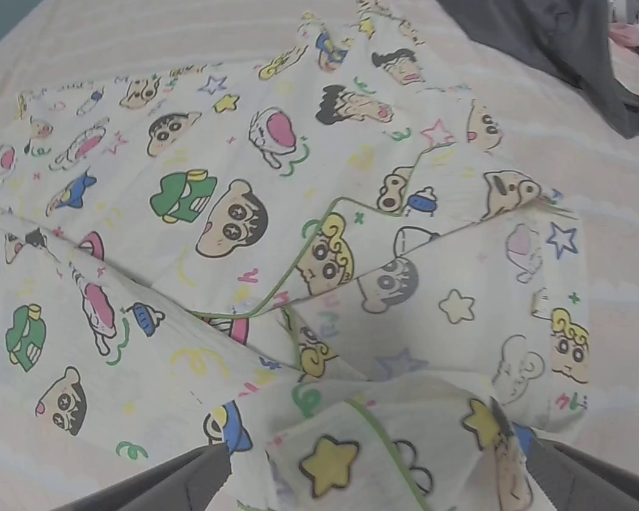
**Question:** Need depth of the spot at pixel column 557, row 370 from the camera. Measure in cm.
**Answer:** 14.8 cm

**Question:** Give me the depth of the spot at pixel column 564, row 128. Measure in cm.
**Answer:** 24.1 cm

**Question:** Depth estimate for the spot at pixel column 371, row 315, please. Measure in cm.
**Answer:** 18.0 cm

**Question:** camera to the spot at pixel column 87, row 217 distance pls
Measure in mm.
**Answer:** 221 mm

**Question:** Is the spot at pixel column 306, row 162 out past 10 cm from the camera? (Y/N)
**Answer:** Y

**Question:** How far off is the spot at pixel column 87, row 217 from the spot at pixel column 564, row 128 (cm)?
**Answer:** 42.3 cm

